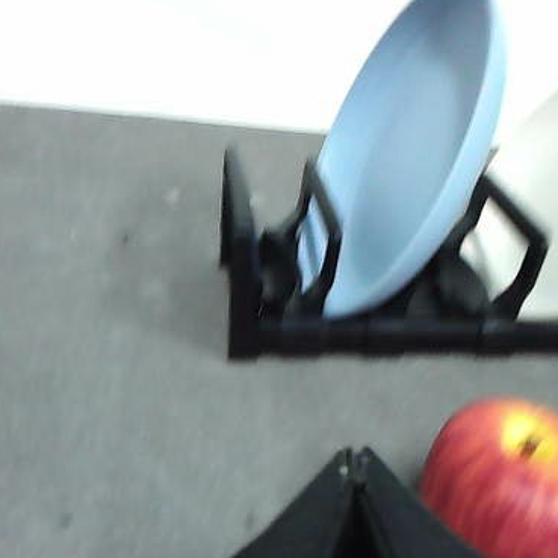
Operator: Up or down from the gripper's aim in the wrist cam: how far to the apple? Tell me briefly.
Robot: 65 mm down relative to the gripper axis.
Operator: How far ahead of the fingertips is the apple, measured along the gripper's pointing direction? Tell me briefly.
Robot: It's 92 mm.
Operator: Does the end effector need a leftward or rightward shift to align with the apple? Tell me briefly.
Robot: Going by the photo, right.
